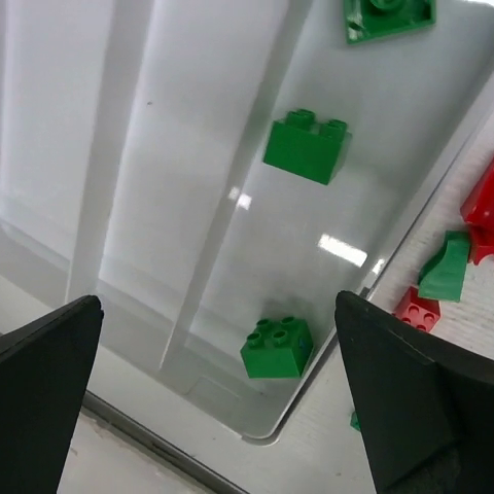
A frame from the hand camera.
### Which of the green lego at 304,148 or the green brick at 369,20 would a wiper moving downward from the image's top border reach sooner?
the green brick

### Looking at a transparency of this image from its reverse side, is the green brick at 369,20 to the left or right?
left

